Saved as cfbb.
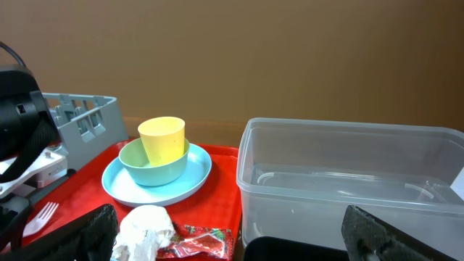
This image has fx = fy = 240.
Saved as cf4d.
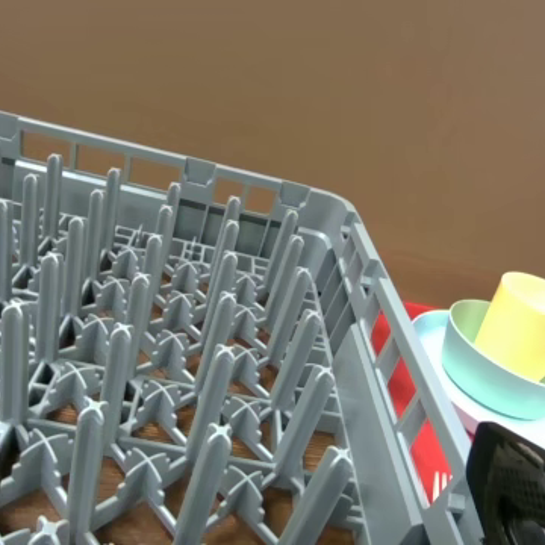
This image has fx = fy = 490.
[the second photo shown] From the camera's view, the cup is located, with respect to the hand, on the right.
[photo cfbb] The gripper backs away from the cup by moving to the right.
